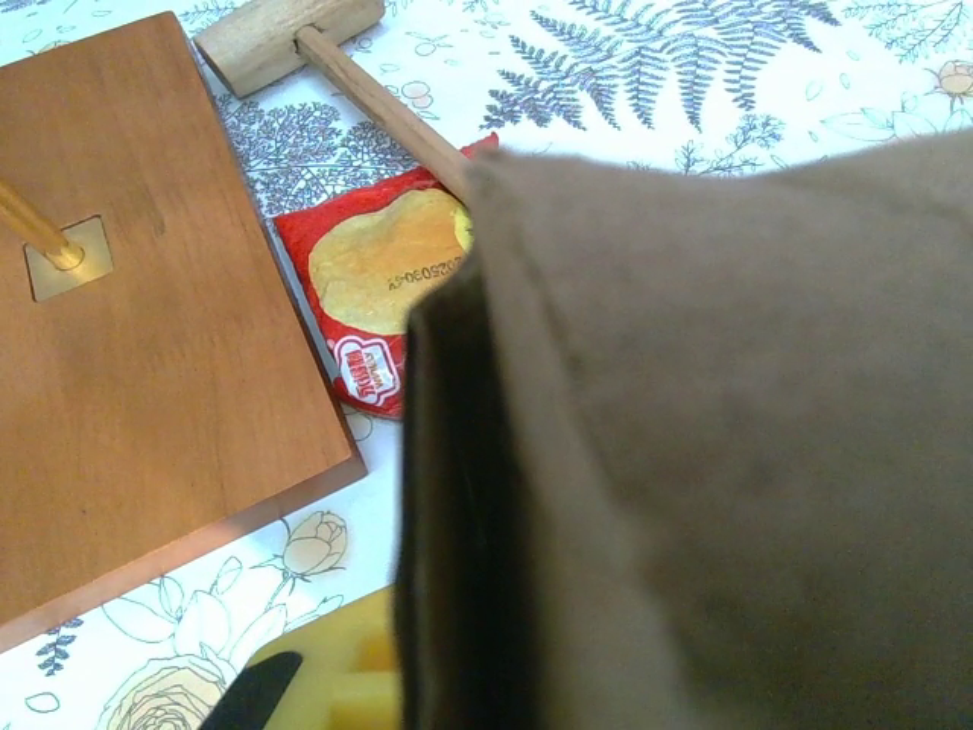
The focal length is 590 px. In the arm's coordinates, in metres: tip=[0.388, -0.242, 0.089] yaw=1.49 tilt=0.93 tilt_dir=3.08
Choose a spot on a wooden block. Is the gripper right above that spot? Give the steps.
Wooden block: pixel (152, 303)
Where the gripper would land: (507, 611)
Offset right in the image ≈ -0.108 m
Offset up in the image ≈ 0.089 m
Image right, in the arm's axes = (cos(yaw), sin(yaw)) = (cos(1.49), sin(1.49)) = (0.081, 0.997)
Image up, in the arm's axes = (-sin(yaw), cos(yaw)) = (-0.997, 0.081)
Move = offset right × image right + offset up × image up = -0.108 × (0.081, 0.997) + 0.089 × (-0.997, 0.081) = (-0.097, -0.100) m
Goal = tip + move = (0.388, -0.242) + (-0.097, -0.100) = (0.291, -0.342) m
Distance to move = √((-0.097)² + (-0.100)²) = 0.139 m
Lined up (within 0.02 m)? 0.139 ≥ 0.02, so no
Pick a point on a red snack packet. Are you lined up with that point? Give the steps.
Red snack packet: pixel (388, 291)
Where the gripper would land: (507, 611)
Offset right in the image ≈ -0.033 m
Offset up in the image ≈ 0.085 m
Image right, in the arm's axes = (cos(yaw), sin(yaw)) = (cos(1.49), sin(1.49)) = (0.081, 0.997)
Image up, in the arm's axes = (-sin(yaw), cos(yaw)) = (-0.997, 0.081)
Move = offset right × image right + offset up × image up = -0.033 × (0.081, 0.997) + 0.085 × (-0.997, 0.081) = (-0.087, -0.026) m
Goal = tip + move = (0.388, -0.242) + (-0.087, -0.026) = (0.301, -0.268) m
Distance to move = √((-0.087)² + (-0.026)²) = 0.091 m
Lined up (within 0.02 m)? 0.091 ≥ 0.02, so no
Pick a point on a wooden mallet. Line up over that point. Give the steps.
Wooden mallet: pixel (289, 38)
Where the gripper would land: (507, 611)
Offset right in the image ≈ -0.080 m
Offset up in the image ≈ 0.203 m
Image right, in the arm's axes = (cos(yaw), sin(yaw)) = (cos(1.49), sin(1.49)) = (0.081, 0.997)
Image up, in the arm's axes = (-sin(yaw), cos(yaw)) = (-0.997, 0.081)
Move = offset right × image right + offset up × image up = -0.080 × (0.081, 0.997) + 0.203 × (-0.997, 0.081) = (-0.209, -0.063) m
Goal = tip + move = (0.388, -0.242) + (-0.209, -0.063) = (0.179, -0.305) m
Distance to move = √((-0.209)² + (-0.063)²) = 0.218 m
Lined up before moving (within 0.02 m)? 0.218 ≥ 0.02, so no
